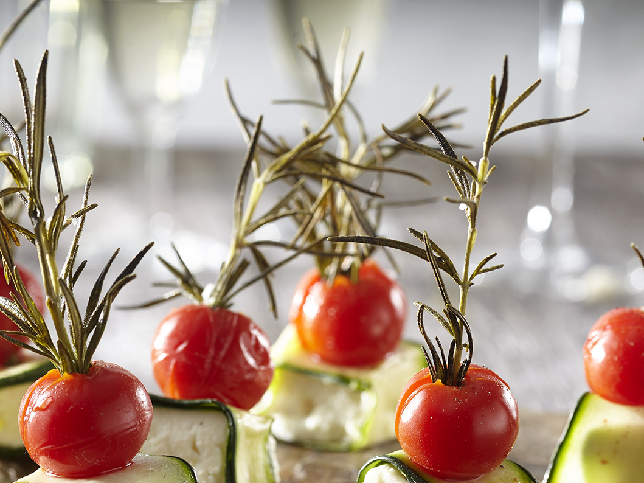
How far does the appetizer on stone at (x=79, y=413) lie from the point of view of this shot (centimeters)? 32.5
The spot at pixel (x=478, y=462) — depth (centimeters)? 33.4
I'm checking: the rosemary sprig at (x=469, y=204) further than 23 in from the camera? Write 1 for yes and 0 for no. 0
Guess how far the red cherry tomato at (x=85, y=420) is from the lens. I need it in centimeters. 32.4
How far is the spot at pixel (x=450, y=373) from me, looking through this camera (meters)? 0.336
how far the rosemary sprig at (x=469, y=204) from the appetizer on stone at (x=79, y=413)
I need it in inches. 3.4
